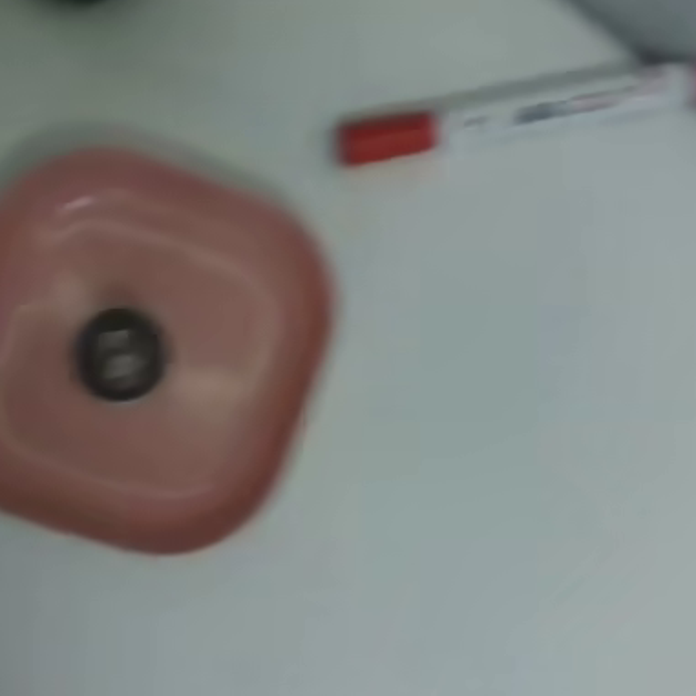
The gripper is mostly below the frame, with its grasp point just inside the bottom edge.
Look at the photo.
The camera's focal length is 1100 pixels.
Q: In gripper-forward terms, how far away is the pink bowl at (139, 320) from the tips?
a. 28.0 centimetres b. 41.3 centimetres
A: a.
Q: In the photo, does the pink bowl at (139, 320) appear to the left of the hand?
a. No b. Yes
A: b.
